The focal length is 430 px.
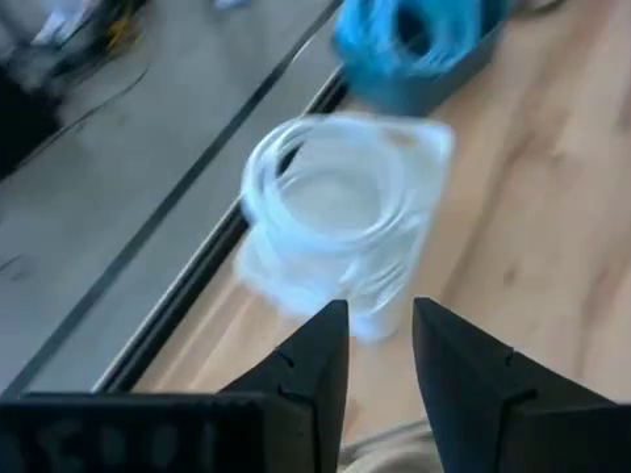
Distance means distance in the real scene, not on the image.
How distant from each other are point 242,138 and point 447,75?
61.25 inches

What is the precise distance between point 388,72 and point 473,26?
132 millimetres

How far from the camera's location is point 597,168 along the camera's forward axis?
0.401m

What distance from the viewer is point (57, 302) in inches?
66.52

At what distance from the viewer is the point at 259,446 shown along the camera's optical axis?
0.037 metres

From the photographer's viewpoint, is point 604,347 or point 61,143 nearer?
point 604,347

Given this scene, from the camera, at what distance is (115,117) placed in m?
2.299

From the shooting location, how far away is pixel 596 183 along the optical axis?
1.291 ft

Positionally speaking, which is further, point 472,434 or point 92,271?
point 92,271

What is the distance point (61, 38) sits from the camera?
267.9cm

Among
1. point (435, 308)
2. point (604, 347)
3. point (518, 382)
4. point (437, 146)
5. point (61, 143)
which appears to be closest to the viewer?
point (518, 382)

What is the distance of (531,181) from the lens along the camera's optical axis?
0.415 metres

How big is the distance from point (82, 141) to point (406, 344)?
2364mm

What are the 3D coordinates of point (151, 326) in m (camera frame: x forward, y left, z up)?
(0.436, 0.164, -0.091)

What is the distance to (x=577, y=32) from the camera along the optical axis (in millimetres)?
510

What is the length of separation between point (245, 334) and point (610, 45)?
1.746ft

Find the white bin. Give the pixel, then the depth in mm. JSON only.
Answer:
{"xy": [335, 216], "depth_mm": 398}

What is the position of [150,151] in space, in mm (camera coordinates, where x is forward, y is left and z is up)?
(2062, 778, 401)
